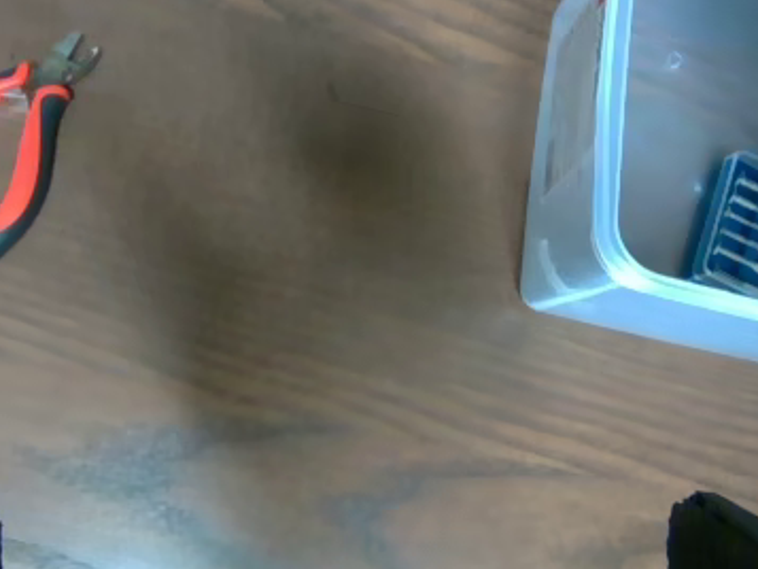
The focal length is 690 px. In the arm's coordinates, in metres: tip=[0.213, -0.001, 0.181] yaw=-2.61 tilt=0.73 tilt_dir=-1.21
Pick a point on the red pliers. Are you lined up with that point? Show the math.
Red pliers: pixel (45, 79)
Where the gripper would land if lowered straight down: (260, 483)
Gap right in the image ≈ -0.102 m
Gap up in the image ≈ 0.170 m
Image right, in the arm's axes = (cos(yaw), sin(yaw)) = (cos(-2.61), sin(-2.61)) = (-0.862, -0.507)
Image up, in the arm's axes = (-sin(yaw), cos(yaw)) = (0.507, -0.862)
Move = gap right × image right + gap up × image up = -0.102 × (-0.862, -0.507) + 0.170 × (0.507, -0.862) = (0.174, -0.095) m
Goal = tip + move = (0.213, -0.001) + (0.174, -0.095) = (0.387, -0.096) m
Length of the move = √(0.174² + (-0.095)²) = 0.198 m
Lined up (within 0.02 m)? 0.198 ≥ 0.02, so no
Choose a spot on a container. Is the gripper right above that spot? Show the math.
Container: pixel (716, 49)
Where the gripper would land if lowered straight down: (260, 483)
Gap right in the image ≈ 0.230 m
Gap up in the image ≈ 0.221 m
Image right, in the arm's axes = (cos(yaw), sin(yaw)) = (cos(-2.61), sin(-2.61)) = (-0.862, -0.507)
Image up, in the arm's axes = (-sin(yaw), cos(yaw)) = (0.507, -0.862)
Move = gap right × image right + gap up × image up = 0.230 × (-0.862, -0.507) + 0.221 × (0.507, -0.862) = (-0.086, -0.307) m
Goal = tip + move = (0.213, -0.001) + (-0.086, -0.307) = (0.127, -0.308) m
Length of the move = √((-0.086)² + (-0.307)²) = 0.319 m
Lined up (within 0.02 m)? 0.319 ≥ 0.02, so no
